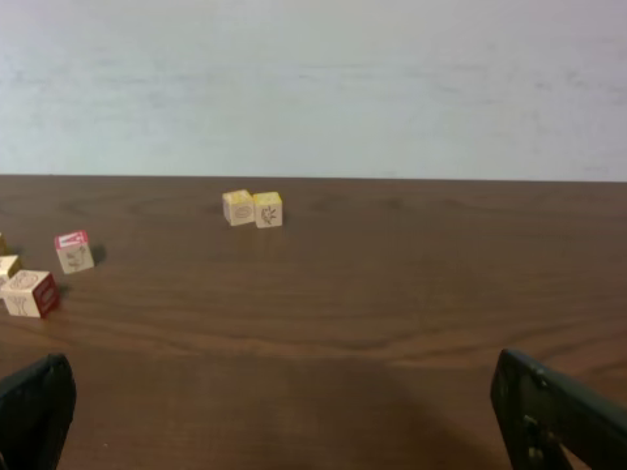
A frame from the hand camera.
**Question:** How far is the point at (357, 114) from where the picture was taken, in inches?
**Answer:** It's roughly 22.6 inches from the lens.

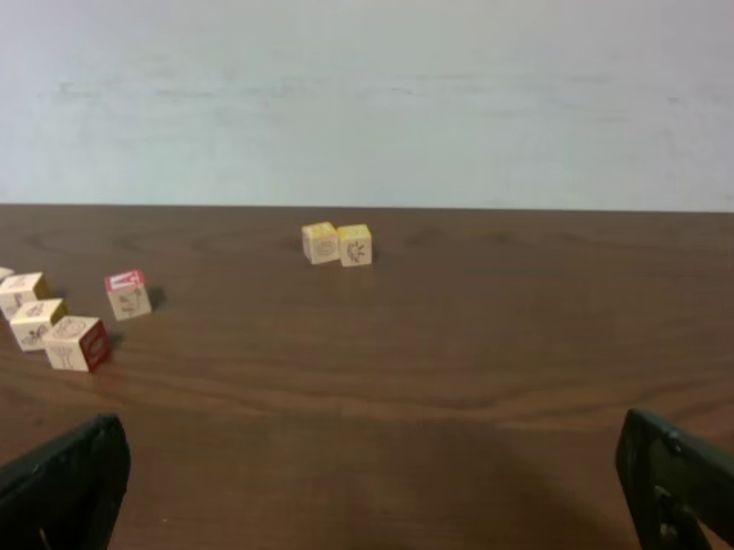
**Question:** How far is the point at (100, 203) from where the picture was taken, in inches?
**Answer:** It's roughly 25.9 inches from the lens.

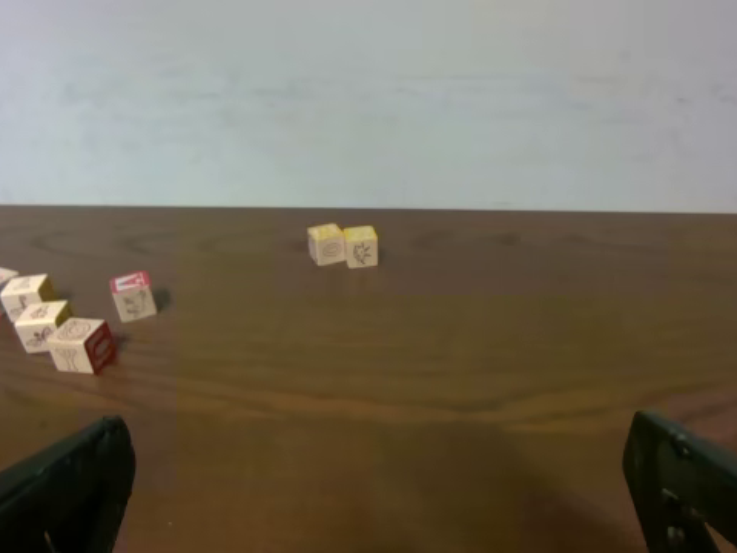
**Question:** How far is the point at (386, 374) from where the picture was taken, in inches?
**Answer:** It's roughly 14.2 inches from the lens.

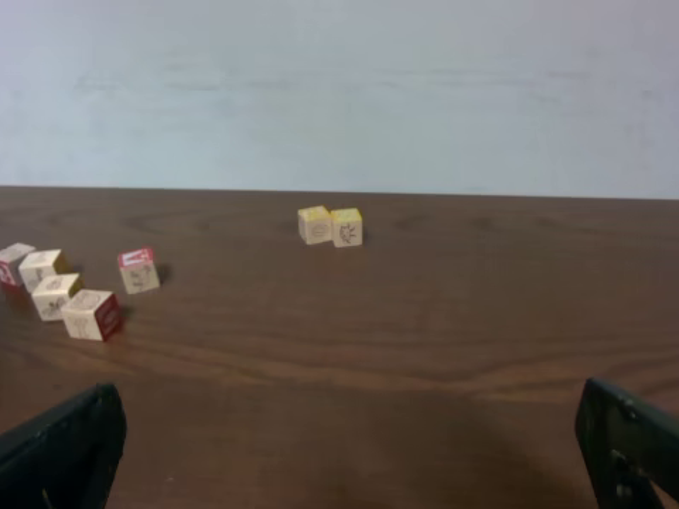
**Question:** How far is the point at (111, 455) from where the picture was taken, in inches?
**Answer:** It's roughly 3.6 inches from the lens.

